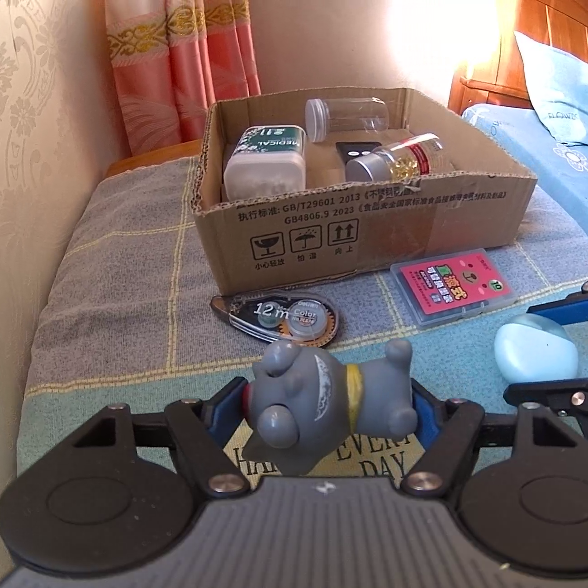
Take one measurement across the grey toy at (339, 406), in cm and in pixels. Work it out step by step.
True size: about 6.3 cm
Opposite edges: (244, 408), (412, 406)
Size in the image = sqrt((412 - 244)^2 + (408 - 406)^2) = 168 px
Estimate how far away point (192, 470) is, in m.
0.063
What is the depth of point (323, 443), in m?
0.116
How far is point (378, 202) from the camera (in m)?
0.199
